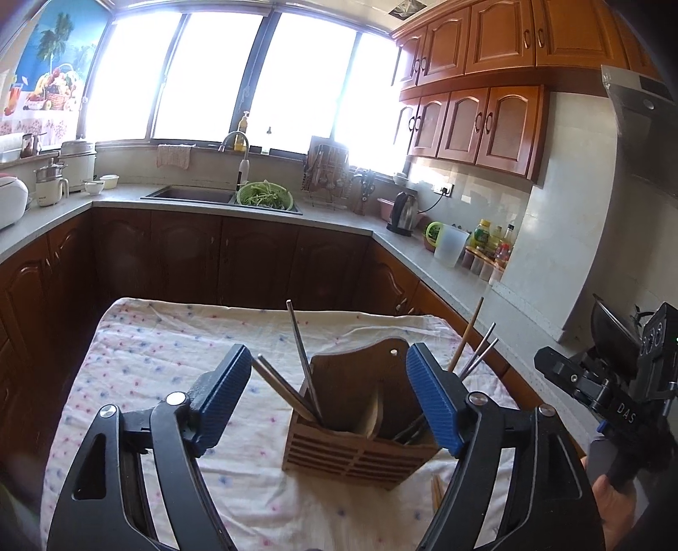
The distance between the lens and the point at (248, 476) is 0.224 meters.
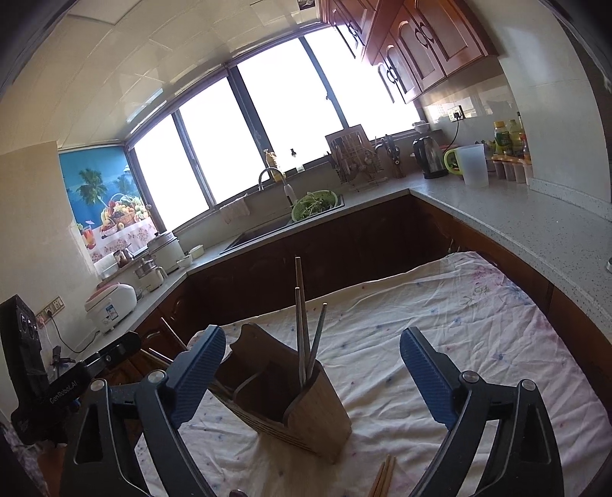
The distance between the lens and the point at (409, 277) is 0.480 meters.
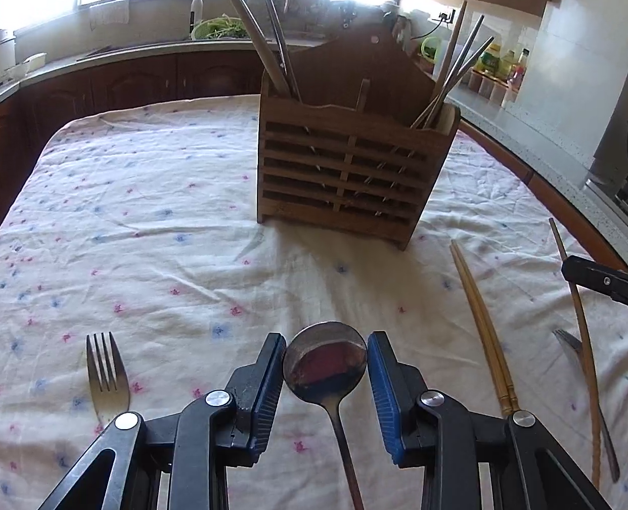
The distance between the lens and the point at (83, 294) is 0.188 meters.
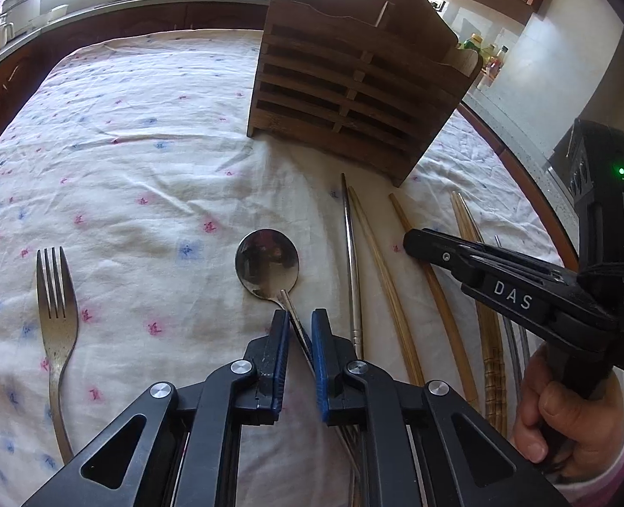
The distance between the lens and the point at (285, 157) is 0.192 meters.
